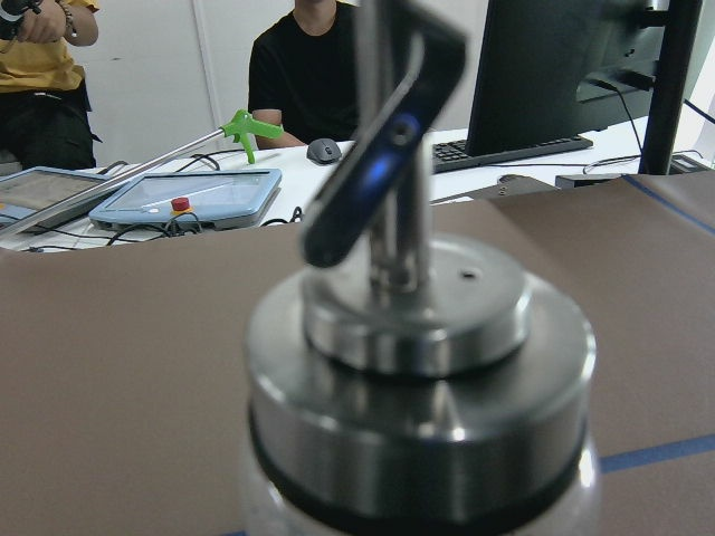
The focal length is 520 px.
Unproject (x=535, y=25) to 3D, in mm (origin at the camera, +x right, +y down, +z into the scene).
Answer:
(213, -291, 622)

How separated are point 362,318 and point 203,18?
238.8 centimetres

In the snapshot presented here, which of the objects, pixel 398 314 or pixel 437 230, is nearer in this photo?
pixel 398 314

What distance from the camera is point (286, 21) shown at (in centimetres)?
158.2

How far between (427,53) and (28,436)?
0.37 meters

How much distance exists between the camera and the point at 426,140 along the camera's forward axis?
0.396 ft

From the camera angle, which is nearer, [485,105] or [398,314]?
[398,314]

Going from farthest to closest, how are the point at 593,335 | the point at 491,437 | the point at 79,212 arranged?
the point at 79,212, the point at 593,335, the point at 491,437

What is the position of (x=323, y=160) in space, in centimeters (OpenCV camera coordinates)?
(-7.8, -23.3, 113.5)

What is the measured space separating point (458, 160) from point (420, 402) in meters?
0.98

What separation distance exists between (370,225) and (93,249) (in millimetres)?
557

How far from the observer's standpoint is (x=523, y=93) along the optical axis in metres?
0.67

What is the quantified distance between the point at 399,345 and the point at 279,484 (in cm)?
5.3

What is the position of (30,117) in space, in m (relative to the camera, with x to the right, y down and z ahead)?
(-0.877, -0.398, 1.376)

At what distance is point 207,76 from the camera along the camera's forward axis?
2.27 metres

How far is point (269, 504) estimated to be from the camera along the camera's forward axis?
146 millimetres

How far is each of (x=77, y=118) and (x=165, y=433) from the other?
137.6cm

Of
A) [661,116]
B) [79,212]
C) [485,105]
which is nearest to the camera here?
[485,105]

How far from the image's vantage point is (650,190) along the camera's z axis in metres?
0.65

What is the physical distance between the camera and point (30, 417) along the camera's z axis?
0.36 metres

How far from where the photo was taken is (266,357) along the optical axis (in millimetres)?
138

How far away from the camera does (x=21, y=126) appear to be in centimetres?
136.6

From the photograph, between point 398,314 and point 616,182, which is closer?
point 398,314
